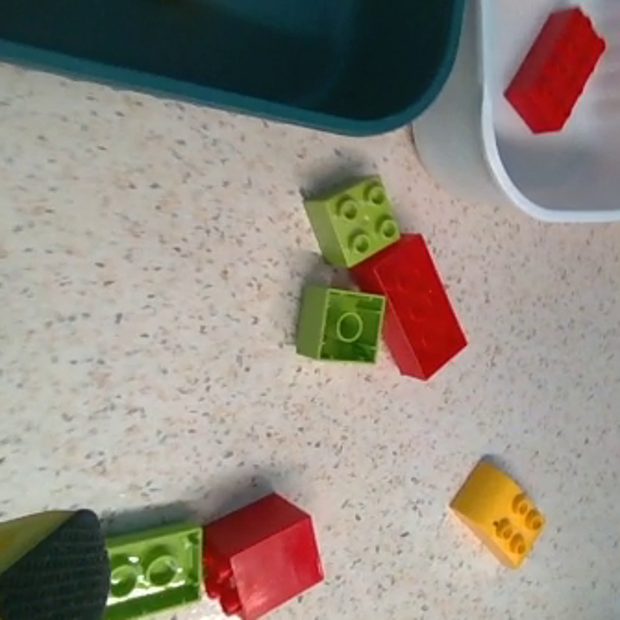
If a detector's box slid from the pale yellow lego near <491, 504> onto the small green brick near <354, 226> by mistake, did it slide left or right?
left
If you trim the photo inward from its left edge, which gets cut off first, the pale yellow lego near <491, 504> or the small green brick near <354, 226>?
the small green brick
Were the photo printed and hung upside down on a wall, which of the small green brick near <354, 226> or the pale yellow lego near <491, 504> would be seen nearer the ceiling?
the pale yellow lego
